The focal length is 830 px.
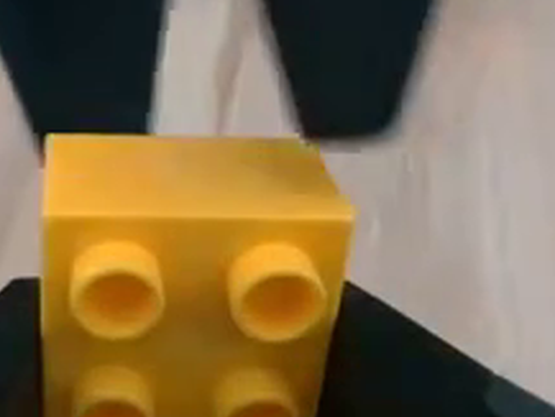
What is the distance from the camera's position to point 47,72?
12.1cm

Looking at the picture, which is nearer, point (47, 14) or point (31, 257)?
point (47, 14)

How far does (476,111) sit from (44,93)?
0.316 m

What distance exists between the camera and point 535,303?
13.28 inches

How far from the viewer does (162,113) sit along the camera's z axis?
1.400 ft

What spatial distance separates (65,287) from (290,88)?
3.0cm

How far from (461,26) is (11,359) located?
1.348ft

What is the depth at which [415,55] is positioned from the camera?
91 millimetres

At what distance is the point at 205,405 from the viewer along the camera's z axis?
9.1 cm

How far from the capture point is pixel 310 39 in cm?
8.4

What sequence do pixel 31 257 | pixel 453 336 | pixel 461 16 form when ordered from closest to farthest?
pixel 453 336, pixel 31 257, pixel 461 16

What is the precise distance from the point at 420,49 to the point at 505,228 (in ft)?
0.921

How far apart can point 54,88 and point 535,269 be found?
0.862 ft

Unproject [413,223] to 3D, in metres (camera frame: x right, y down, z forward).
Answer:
(0.053, 0.006, 0.366)

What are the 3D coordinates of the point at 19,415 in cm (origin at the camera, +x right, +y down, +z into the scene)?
(-2.5, 2.0, 7.7)

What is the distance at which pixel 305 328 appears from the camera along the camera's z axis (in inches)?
3.39

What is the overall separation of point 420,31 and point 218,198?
0.027 meters

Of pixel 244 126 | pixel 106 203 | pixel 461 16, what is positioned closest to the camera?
pixel 106 203

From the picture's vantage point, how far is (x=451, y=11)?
18.31 inches

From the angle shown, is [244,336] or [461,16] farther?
[461,16]

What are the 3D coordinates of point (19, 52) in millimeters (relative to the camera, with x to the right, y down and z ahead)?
(-39, -24, 119)

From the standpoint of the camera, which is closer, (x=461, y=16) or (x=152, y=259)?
(x=152, y=259)

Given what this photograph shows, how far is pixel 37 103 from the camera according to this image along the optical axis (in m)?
0.119
